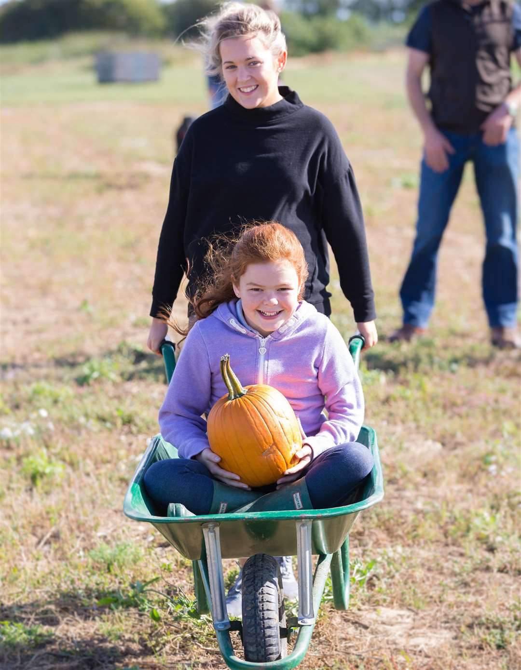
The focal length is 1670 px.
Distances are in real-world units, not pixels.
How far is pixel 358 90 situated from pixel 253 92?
54.4 metres

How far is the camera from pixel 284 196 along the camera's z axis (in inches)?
254

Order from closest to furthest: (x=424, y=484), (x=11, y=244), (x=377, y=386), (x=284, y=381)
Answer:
(x=284, y=381), (x=424, y=484), (x=377, y=386), (x=11, y=244)

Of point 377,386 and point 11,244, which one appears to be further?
point 11,244

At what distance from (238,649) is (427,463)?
323 cm

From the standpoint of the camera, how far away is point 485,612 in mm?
6789

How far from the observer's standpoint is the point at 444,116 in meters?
12.2

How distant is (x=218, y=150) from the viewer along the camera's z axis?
6.46 metres

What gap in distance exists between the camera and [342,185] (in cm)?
662

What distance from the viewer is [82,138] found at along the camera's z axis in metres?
37.7

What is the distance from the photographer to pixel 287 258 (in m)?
5.56

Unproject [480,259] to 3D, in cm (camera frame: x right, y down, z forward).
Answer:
(251, -87, 1903)

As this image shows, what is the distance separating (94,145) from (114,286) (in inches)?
764

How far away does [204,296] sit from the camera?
6121 millimetres

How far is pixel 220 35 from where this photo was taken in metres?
6.36

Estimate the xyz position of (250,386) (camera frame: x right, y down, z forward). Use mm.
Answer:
(-32, 170, 5473)

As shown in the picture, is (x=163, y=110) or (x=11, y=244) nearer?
(x=11, y=244)

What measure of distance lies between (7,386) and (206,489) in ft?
22.1

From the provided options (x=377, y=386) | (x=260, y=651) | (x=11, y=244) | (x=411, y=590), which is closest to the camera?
(x=260, y=651)

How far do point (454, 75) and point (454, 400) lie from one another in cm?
258

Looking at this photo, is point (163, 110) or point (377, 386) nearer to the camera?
point (377, 386)

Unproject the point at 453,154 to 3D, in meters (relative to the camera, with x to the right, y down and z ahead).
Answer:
(1.42, -1.33, 12.26)

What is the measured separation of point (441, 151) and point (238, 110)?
5850 mm
